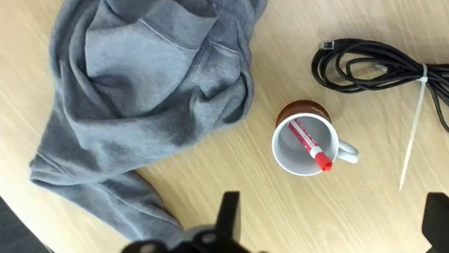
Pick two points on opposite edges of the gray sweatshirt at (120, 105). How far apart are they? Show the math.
Real size ≈ 27.7 cm
Endpoints: (54, 94), (233, 124)
Size in the image = √((233 − 54)² + (124 − 94)²) = 181 px
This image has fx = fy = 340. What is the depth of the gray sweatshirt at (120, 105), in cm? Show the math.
Distance from the camera = focal length × real size / size in the image = 340 × 27.7 / 181 = 52.0 cm
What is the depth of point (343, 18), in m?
0.50
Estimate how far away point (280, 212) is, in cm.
63.1
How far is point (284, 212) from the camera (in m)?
0.63
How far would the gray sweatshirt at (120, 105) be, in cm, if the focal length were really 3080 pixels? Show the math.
Distance from the camera = focal length × real size / size in the image = 3080 × 27.7 / 181 = 471.4 cm
